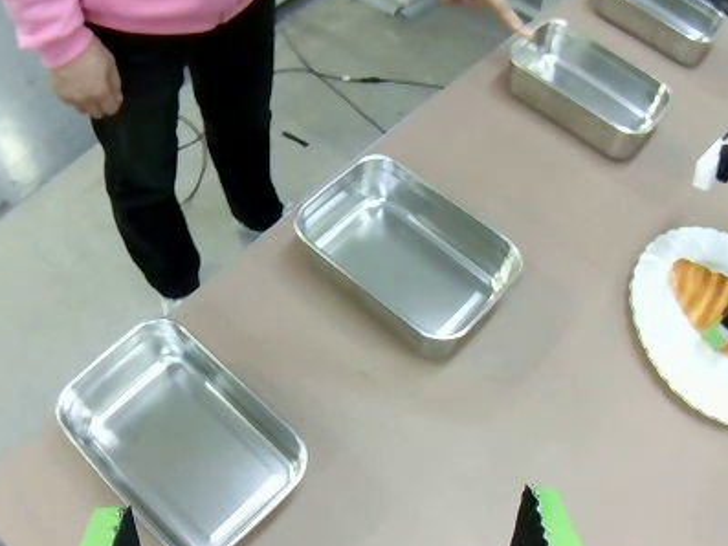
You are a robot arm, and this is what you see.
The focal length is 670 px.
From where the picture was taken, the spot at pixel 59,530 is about 46.9 cm away.
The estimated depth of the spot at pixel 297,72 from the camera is 210.6 cm.
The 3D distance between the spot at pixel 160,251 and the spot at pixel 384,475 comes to 102.5 cm.
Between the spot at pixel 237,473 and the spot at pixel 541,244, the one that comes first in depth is the spot at pixel 237,473.
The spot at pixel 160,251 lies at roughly 141.0 cm from the camera.
